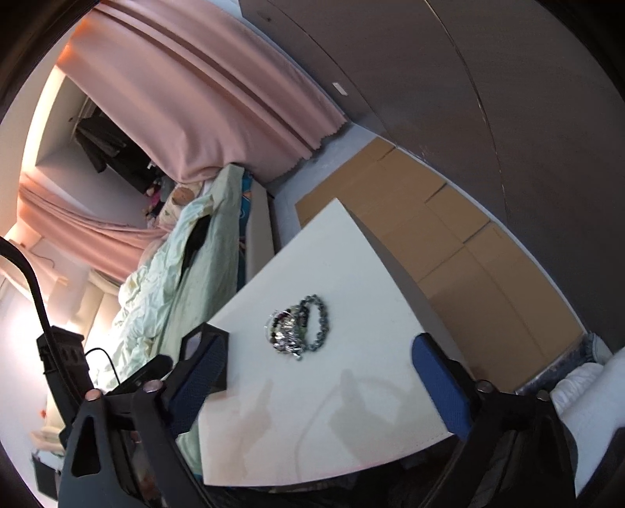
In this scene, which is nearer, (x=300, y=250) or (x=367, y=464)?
(x=367, y=464)

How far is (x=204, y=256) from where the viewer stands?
786 mm

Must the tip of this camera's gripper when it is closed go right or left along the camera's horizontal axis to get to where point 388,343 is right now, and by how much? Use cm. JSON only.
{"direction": "right", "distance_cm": 6.5}

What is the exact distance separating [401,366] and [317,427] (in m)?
0.111

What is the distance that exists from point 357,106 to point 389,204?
2.034 ft

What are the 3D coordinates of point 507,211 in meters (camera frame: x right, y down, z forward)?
(0.506, -0.152, 0.475)

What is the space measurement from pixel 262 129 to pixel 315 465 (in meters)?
1.682

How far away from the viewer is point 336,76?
2.899 feet

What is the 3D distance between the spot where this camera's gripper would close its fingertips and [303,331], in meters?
0.169

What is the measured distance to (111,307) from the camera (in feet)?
5.858

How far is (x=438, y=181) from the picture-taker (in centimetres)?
78.5

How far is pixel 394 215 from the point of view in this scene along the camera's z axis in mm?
866

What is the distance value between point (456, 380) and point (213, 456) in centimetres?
40.6

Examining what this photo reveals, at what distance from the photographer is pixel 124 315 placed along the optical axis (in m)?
1.221

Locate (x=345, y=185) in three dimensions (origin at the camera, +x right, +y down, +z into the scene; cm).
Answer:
(15.3, -43.1, 118.4)

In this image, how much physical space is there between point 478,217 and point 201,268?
3.005 feet

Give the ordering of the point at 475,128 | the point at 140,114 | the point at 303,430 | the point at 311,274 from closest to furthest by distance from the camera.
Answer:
the point at 303,430 → the point at 311,274 → the point at 475,128 → the point at 140,114

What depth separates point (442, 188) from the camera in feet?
2.501

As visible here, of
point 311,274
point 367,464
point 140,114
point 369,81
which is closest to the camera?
point 367,464

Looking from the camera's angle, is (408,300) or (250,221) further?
(250,221)

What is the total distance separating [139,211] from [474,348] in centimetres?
280.0

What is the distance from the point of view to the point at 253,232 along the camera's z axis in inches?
42.17

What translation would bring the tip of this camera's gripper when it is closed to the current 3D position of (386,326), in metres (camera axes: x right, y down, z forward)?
(0.066, 0.018, 0.090)

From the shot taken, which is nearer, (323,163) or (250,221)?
(250,221)

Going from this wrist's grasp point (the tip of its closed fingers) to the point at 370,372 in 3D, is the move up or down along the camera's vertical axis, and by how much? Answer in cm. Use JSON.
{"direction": "down", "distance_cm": 5.9}

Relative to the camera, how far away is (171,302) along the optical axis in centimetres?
81.1

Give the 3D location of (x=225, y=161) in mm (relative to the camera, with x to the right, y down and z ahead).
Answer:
(-621, -742, 1450)
